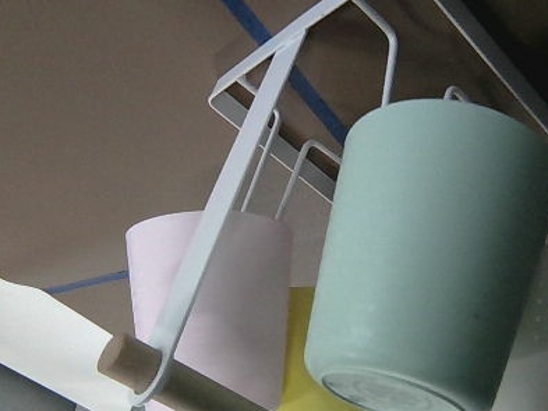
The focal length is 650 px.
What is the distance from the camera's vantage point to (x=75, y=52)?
353 millimetres

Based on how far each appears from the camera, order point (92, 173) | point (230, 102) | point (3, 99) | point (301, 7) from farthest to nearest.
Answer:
point (92, 173) > point (3, 99) > point (230, 102) > point (301, 7)

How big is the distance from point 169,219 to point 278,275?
0.170 ft

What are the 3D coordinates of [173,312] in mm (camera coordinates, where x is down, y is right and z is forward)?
(34, -32, 206)

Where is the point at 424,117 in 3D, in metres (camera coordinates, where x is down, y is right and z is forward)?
(-0.026, 0.045, 0.193)

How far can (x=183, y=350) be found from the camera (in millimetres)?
259

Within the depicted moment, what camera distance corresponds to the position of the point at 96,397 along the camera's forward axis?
133.9 cm

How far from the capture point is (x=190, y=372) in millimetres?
202

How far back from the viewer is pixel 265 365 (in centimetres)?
26.7

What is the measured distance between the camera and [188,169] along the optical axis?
40.8 centimetres

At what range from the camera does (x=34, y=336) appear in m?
1.11

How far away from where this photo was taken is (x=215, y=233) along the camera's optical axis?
220mm

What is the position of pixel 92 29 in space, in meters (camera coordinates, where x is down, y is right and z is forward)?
(-0.087, -0.090, 0.336)

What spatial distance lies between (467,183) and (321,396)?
0.15m

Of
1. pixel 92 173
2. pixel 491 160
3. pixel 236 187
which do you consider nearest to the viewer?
pixel 491 160

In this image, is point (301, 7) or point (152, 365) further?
point (301, 7)

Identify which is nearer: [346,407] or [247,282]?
[247,282]

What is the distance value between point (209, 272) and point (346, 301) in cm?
9.6

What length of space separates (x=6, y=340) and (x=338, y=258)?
1.13 metres

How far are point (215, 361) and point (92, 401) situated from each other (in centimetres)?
121.7

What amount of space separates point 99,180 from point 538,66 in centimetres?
29.3

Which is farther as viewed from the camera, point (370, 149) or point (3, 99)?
point (3, 99)

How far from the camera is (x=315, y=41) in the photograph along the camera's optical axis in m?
0.30
